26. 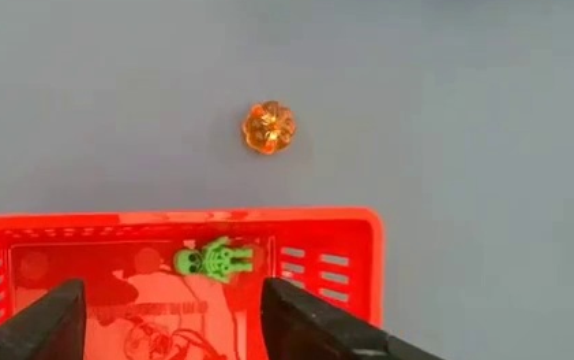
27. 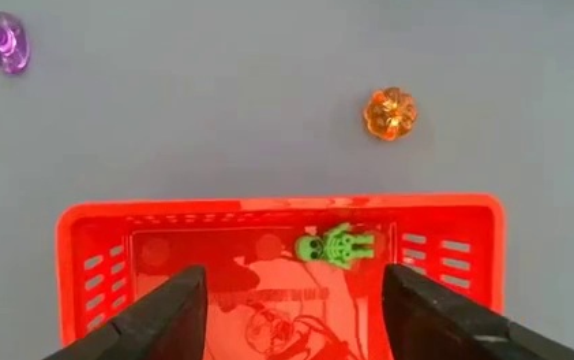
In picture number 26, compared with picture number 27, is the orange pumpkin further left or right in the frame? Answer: left
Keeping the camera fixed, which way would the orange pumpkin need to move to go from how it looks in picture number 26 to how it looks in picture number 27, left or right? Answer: right
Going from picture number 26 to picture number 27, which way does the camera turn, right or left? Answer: left
